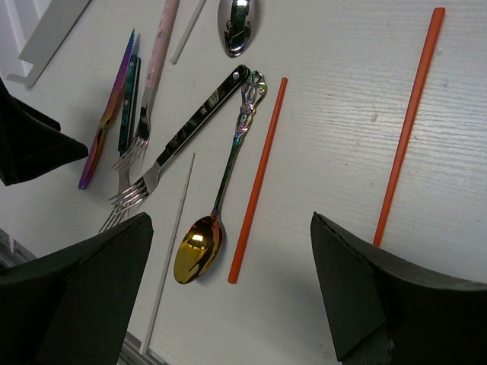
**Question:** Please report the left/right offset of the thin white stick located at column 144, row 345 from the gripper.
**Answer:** left by 105 millimeters

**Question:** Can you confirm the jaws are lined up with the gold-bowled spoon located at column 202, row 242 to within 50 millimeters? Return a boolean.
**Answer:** false

